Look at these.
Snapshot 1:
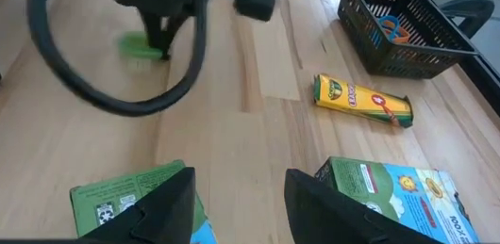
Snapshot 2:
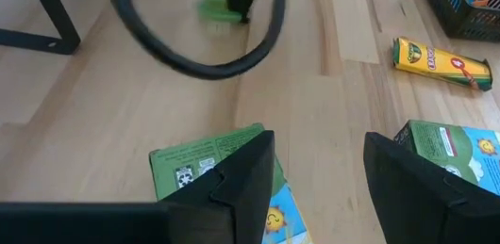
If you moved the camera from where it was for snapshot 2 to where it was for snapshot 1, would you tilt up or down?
up
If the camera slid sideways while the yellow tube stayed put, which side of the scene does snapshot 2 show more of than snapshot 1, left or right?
left
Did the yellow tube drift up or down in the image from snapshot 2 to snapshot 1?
down
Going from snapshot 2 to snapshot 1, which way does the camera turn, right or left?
right
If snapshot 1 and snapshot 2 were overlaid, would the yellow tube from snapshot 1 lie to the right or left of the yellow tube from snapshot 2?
left
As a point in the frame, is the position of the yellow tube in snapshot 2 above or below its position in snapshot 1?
above
